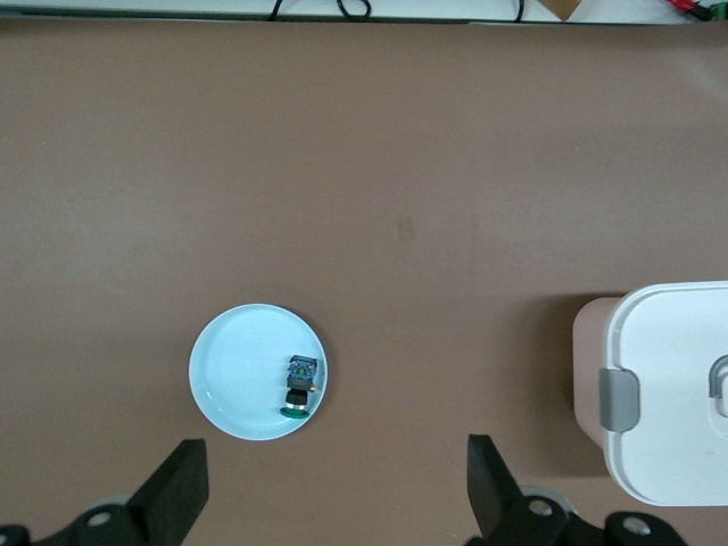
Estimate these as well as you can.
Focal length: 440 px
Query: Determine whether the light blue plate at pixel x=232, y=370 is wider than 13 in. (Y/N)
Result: N
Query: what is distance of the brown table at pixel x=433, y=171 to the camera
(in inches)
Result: approximately 23.8 in
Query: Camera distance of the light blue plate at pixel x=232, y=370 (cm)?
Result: approximately 60.4 cm
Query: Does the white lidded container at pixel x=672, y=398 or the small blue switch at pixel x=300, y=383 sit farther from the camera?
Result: the small blue switch
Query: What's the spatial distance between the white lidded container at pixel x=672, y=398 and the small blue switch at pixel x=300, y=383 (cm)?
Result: approximately 42.6 cm
